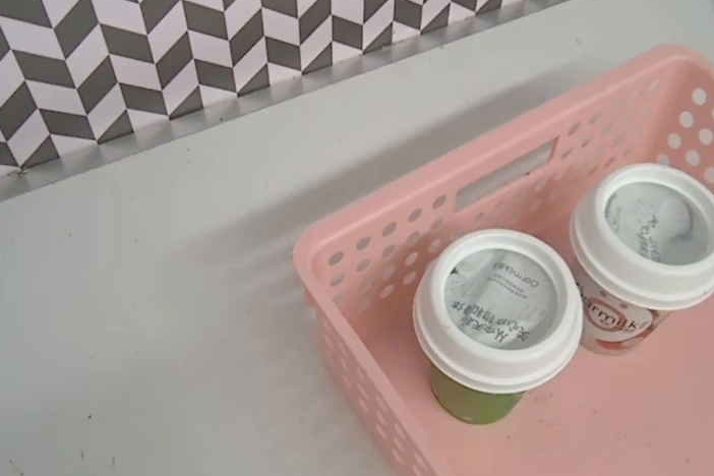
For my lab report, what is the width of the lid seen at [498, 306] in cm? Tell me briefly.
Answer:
Just about 7.0 centimetres.
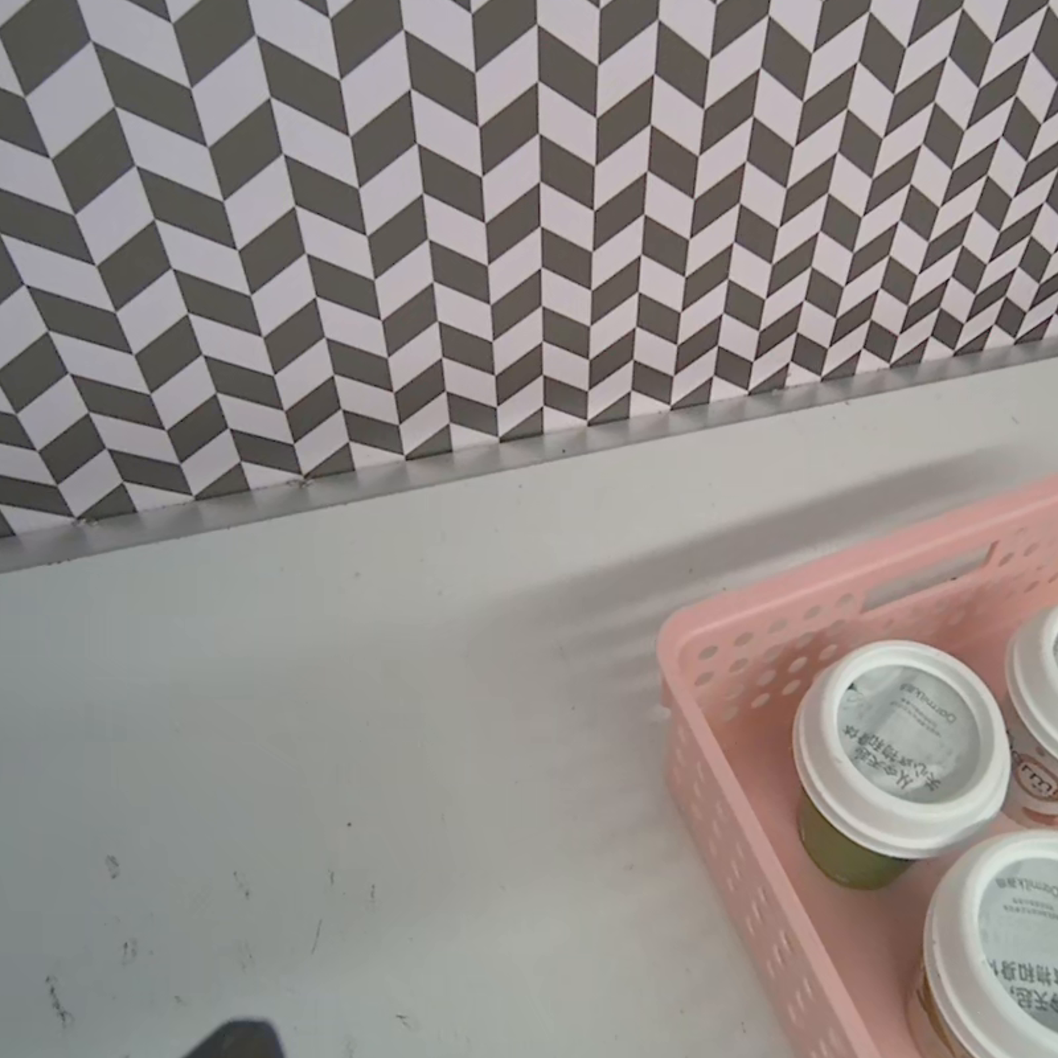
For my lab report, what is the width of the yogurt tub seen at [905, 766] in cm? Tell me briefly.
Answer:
Just about 7.6 centimetres.
